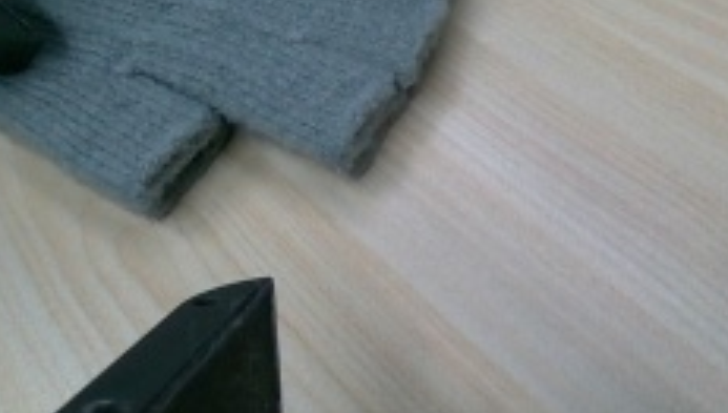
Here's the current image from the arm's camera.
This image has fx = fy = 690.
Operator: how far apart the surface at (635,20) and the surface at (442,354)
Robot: 9.6 cm
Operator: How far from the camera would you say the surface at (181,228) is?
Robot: 16.5 cm
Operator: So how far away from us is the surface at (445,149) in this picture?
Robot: 15.8 cm
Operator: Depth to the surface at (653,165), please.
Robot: 14.2 cm
